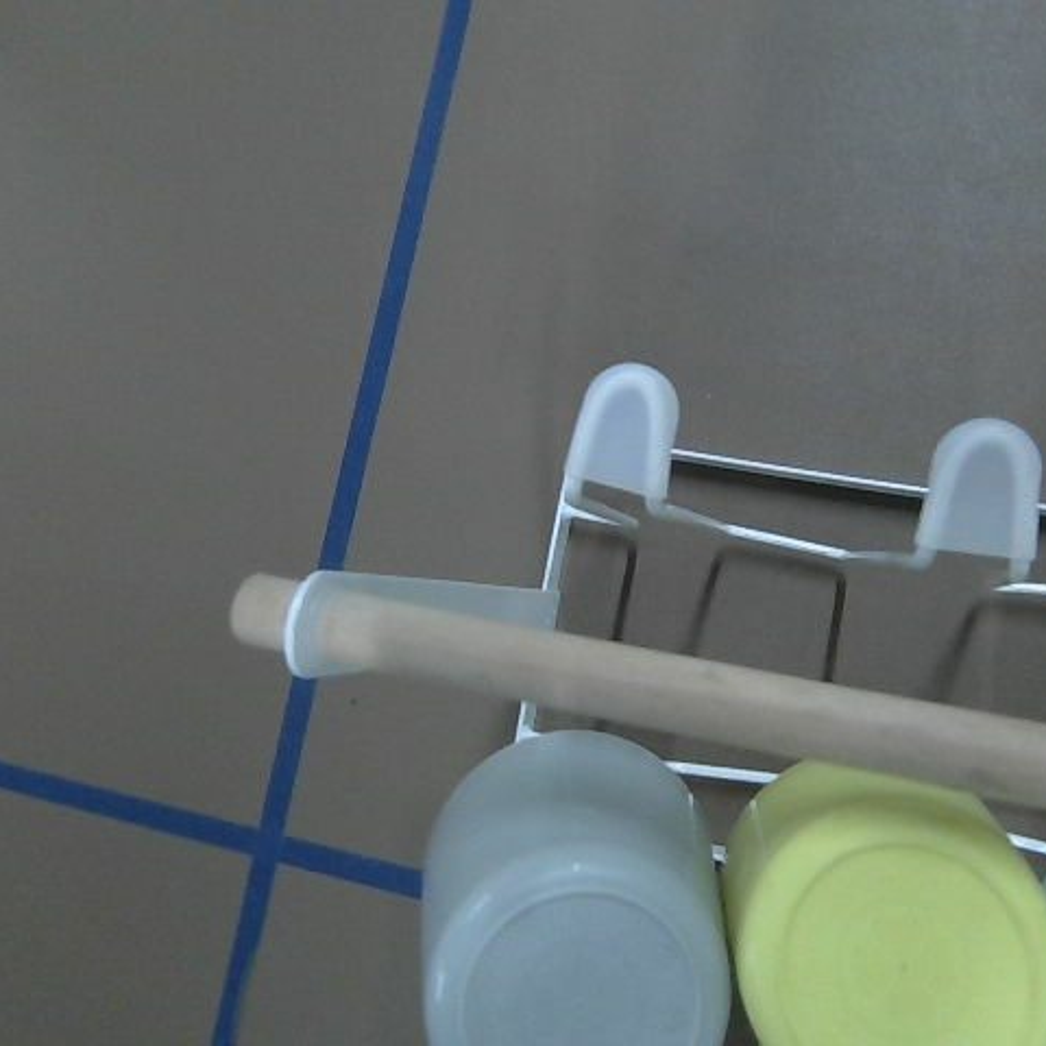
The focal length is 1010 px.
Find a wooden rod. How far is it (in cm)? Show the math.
Pixel: (1014, 761)
Endpoints: (833, 761), (849, 687)
Size in pixels = sqrt((849 - 833)**2 + (761 - 687)**2) = 76 px
Actual size ~ 1.3 cm
Depth = focal length * actual size / size in pixels = 1010 * 1.3 / 76 = 17.3 cm
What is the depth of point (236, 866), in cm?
36.5
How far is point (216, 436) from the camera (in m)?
0.385
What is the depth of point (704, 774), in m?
0.338
